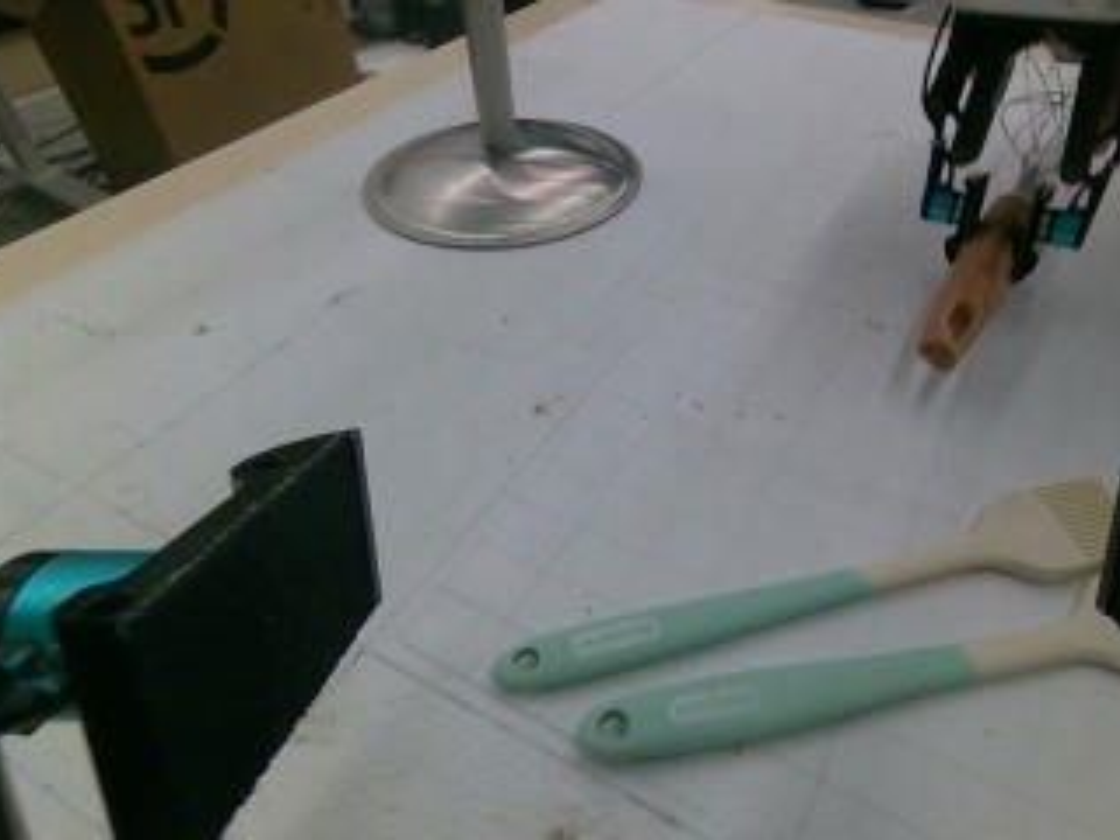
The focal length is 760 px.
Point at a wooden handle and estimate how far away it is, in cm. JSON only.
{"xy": [974, 292], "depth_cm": 30.7}
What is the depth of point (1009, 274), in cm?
33.1
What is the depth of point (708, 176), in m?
0.42
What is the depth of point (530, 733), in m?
0.20
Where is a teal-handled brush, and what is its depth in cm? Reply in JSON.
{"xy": [1041, 533], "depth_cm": 24.0}
